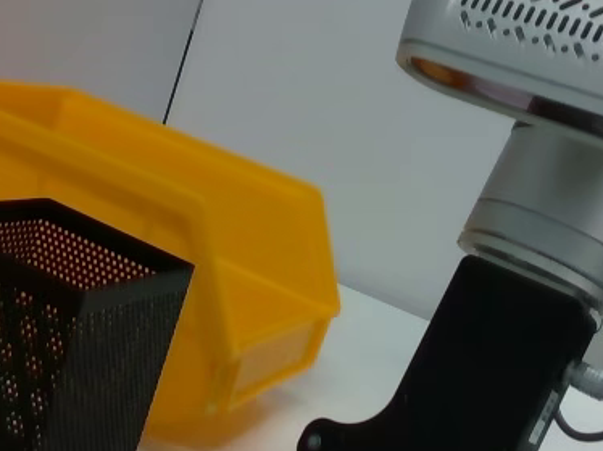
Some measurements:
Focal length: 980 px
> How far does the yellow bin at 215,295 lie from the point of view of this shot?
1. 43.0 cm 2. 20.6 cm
1
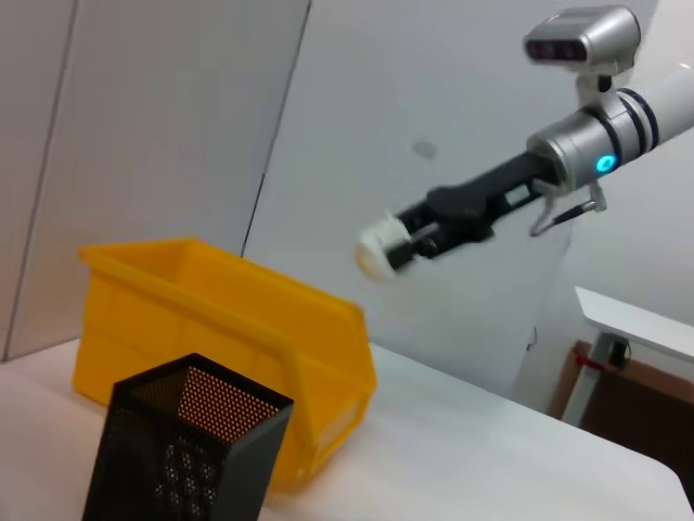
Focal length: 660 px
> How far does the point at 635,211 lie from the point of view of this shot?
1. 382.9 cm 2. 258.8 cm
2
